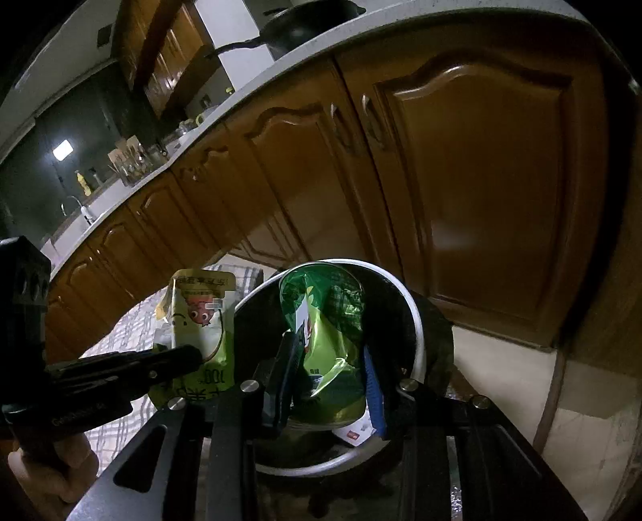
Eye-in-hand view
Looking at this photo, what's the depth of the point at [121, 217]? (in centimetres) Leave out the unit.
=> 107.3
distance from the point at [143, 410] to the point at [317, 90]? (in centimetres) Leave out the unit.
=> 60.6
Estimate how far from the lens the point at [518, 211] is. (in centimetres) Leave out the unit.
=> 32.1
